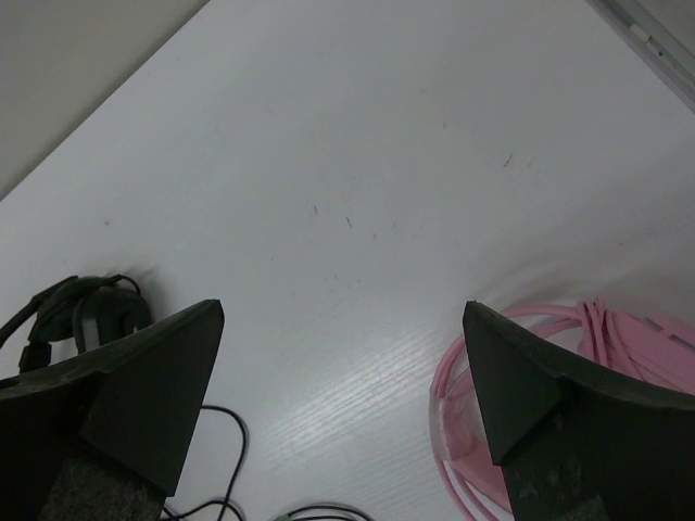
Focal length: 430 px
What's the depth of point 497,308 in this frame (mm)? 344 millimeters
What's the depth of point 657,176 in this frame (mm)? 315 millimeters
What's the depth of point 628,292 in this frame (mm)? 313 millimeters
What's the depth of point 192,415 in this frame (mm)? 125 millimeters
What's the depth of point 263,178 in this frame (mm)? 437 millimeters
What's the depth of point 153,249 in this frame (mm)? 477 millimeters
